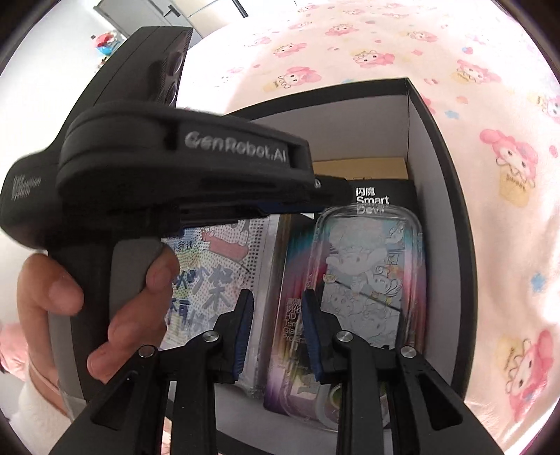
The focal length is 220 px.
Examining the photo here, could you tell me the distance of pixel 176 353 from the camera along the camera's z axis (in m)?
0.07

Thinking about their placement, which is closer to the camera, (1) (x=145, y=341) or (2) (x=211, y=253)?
(1) (x=145, y=341)

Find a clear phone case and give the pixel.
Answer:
(370, 280)

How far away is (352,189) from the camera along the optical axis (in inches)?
6.34

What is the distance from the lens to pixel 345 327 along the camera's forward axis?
12.0cm

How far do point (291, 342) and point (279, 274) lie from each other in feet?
0.17

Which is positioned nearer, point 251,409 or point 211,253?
point 251,409

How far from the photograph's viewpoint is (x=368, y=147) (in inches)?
7.08

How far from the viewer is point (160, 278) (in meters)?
0.07

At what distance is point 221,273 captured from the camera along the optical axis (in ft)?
0.61

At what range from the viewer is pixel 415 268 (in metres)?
0.12

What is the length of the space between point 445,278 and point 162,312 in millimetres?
133

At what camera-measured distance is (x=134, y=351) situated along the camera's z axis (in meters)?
0.07

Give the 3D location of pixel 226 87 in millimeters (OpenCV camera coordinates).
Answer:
(-108, -332, 378)

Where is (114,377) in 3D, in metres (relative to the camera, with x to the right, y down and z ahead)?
(-0.056, 0.048, 0.048)

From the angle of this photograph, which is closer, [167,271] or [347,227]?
[167,271]

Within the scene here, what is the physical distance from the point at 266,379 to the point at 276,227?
0.12 meters

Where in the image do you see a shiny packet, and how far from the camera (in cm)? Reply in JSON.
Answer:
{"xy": [290, 315], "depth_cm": 14.5}

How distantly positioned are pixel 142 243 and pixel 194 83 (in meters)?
0.64
